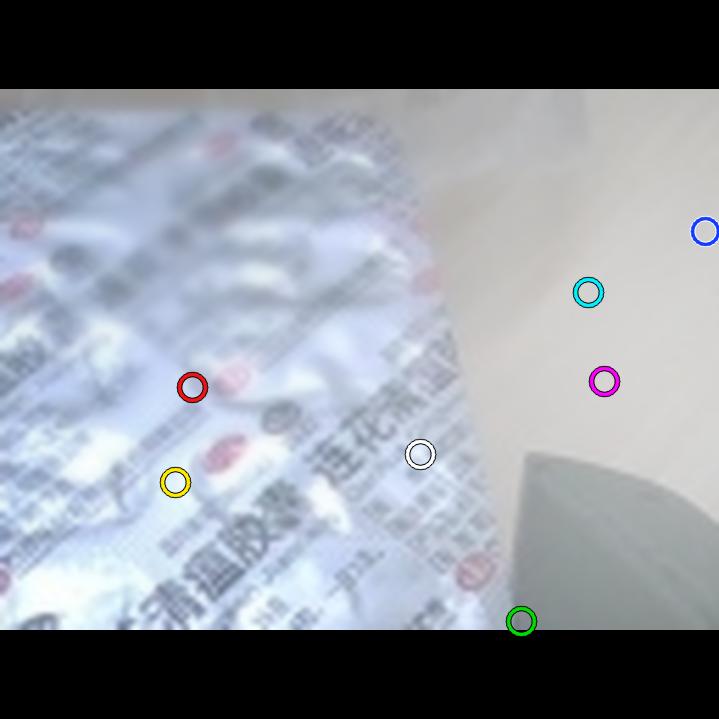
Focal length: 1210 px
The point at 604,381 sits 27.0 centimeters from the camera.
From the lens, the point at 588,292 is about 29.1 centimeters away.
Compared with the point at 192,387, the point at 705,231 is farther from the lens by 20.6 centimeters.
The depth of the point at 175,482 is 10.6 centimeters.
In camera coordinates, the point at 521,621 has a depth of 10.2 centimeters.
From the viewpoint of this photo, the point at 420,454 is 11.3 centimeters away.
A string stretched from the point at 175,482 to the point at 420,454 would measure 2.2 centimeters.
